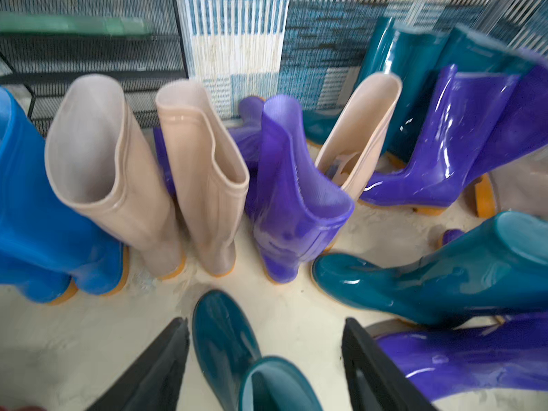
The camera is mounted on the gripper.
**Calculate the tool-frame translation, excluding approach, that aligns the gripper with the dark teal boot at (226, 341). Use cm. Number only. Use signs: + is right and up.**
-5.6, -22.3

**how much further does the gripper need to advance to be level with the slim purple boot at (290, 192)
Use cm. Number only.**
12.3

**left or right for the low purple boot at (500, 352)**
right

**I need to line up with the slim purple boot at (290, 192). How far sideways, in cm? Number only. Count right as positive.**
2.1

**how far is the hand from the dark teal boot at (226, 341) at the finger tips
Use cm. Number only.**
26.9

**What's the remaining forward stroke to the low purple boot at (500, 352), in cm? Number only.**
10.4

